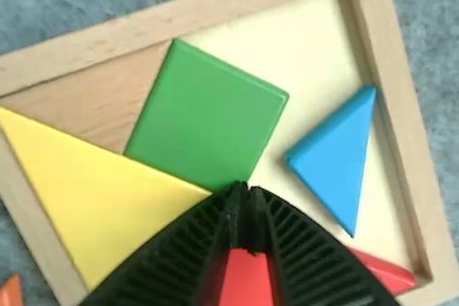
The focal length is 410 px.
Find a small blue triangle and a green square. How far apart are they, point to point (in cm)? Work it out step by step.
Small blue triangle: at (340, 155), depth ≈ 12.1 cm
Green square: at (207, 119), depth ≈ 11.3 cm
Gap in the image plane ≈ 4.0 cm
Depth gap = 12.1 - 11.3 = 0.8 cm
Total distance = sqrt(gap in the image plane^2 + depth gap^2) = sqrt(4.0^2 + 0.8^2) = 4.1 cm
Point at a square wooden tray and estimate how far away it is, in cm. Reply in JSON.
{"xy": [181, 10], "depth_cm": 10.8}
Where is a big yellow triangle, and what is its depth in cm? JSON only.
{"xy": [91, 201], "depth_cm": 11.3}
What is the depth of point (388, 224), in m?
0.137
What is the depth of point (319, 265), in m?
0.090
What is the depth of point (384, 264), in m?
0.136
